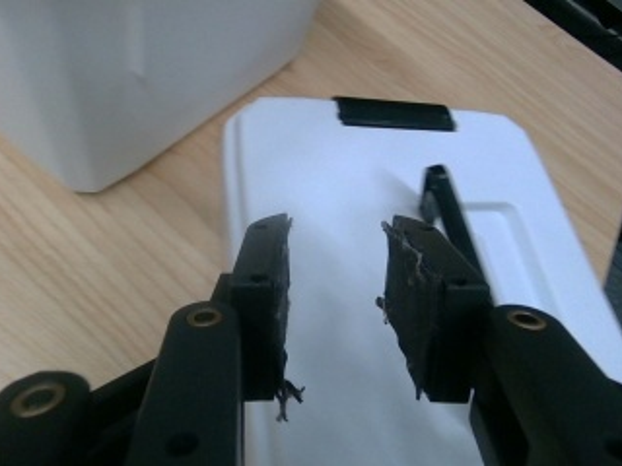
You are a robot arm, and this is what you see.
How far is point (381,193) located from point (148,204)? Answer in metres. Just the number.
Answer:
0.107
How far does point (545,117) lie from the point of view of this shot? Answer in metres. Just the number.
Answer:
0.314
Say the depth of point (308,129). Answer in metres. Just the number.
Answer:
0.200
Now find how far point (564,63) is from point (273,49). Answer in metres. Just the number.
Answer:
0.272
